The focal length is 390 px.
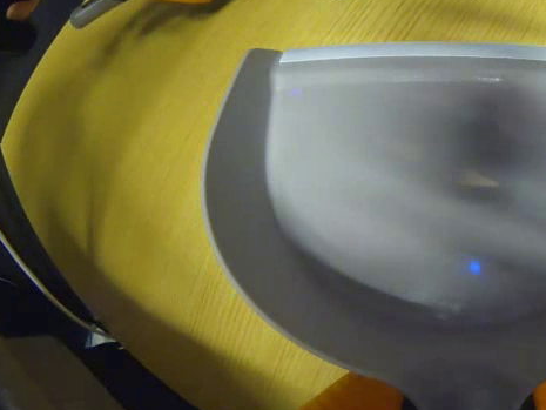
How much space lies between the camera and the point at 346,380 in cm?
11.8

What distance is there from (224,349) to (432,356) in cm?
14.7

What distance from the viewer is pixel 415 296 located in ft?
0.47

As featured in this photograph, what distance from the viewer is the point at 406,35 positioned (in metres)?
0.19

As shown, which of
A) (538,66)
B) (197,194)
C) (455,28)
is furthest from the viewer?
(197,194)

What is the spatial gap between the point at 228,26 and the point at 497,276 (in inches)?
10.66

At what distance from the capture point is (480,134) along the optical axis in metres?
0.14

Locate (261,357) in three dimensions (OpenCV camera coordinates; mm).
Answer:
(-16, 99, 210)

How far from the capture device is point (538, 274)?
12.0cm

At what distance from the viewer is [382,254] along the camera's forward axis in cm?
15.2

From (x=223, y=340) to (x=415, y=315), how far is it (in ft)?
0.43

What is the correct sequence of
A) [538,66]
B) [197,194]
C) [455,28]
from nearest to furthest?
[538,66], [455,28], [197,194]

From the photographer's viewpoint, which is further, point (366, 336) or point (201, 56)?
point (201, 56)

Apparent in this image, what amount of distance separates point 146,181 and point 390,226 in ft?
0.64

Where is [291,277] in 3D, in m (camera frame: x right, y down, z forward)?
(0.006, 0.033, 0.151)

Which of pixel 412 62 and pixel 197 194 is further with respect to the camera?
pixel 197 194

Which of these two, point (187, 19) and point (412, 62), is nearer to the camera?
point (412, 62)

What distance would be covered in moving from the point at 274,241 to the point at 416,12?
175 millimetres

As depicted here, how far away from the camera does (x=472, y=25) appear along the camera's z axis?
0.17m

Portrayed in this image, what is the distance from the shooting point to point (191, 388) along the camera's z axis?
0.779 ft

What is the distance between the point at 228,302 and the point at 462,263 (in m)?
0.14

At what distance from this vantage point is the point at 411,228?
0.15 metres

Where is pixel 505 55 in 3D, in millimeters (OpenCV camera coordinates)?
(93, -75, 126)
